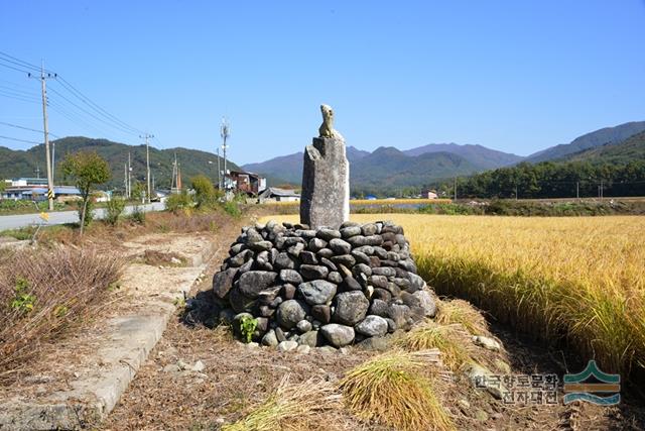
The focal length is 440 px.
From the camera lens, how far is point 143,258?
11289 mm

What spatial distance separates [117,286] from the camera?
282 inches

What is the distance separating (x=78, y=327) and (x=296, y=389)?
9.51 ft

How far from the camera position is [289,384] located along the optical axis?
411 cm

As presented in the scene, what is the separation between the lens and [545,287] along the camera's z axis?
224 inches

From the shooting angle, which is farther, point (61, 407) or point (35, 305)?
point (35, 305)

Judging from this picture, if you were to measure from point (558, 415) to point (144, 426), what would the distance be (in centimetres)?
375

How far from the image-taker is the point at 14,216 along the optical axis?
2803 centimetres

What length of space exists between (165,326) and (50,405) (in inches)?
113

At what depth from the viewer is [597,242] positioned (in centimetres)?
1003

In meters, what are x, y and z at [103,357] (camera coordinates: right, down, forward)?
(-2.17, 1.41, 4.37)

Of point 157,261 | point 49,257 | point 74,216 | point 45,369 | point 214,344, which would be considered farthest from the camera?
point 74,216

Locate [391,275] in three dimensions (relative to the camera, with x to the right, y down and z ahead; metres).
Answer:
(0.95, 0.81, 6.04)

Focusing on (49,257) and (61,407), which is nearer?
(61,407)

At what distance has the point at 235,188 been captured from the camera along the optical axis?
65.9m

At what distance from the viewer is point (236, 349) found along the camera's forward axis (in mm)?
5371

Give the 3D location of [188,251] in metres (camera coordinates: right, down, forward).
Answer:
(-4.16, 1.13, 13.74)

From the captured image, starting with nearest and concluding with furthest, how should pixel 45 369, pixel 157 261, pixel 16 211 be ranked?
pixel 45 369, pixel 157 261, pixel 16 211

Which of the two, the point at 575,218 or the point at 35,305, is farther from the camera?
the point at 575,218

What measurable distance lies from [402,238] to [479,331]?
170 cm

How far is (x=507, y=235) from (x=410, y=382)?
9.11 metres

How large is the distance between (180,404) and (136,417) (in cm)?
37

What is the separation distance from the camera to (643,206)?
3925 centimetres
